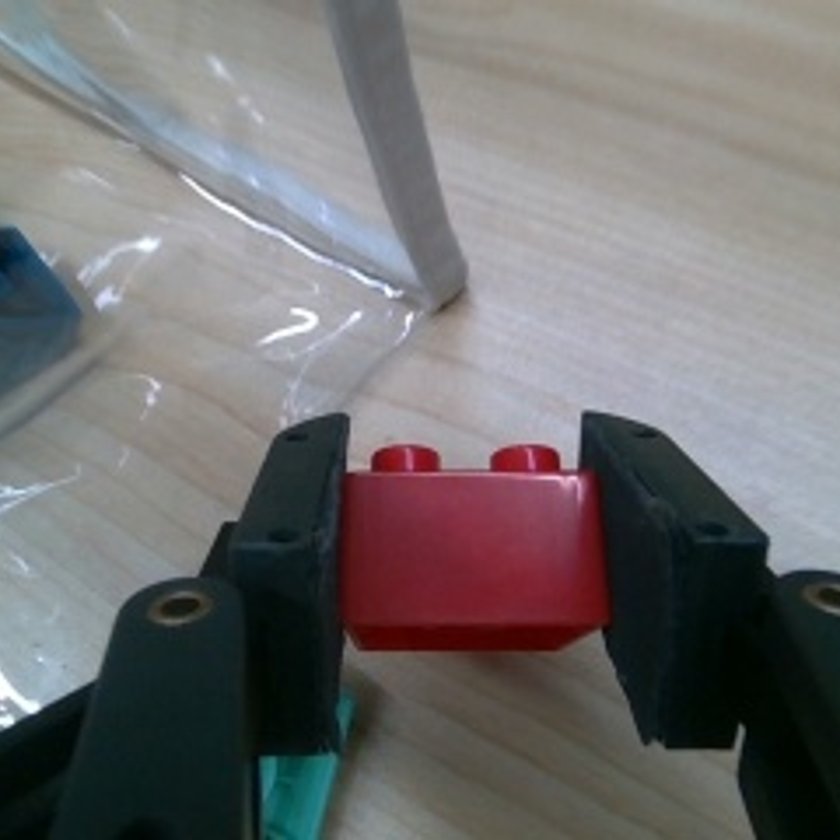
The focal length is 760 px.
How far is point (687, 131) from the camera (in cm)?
16.9
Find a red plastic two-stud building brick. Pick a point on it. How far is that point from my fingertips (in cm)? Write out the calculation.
Where the fingertips would meet: pixel (461, 464), depth ≈ 11.2 cm
Red plastic two-stud building brick: pixel (470, 544), depth ≈ 8.7 cm
Ahead = object depth − fingertip depth = 8.7 − 11.2 = -2.5 cm
Right of the fingertips ≈ -0.1 cm
Down from the fingertips ≈ 0.8 cm
Distance = √(ahead² + right² + down²) = √((-2.5)² + (-0.1)² + 0.8²) = 2.6 cm
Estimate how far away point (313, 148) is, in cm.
18.2
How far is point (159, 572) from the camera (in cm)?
14.4
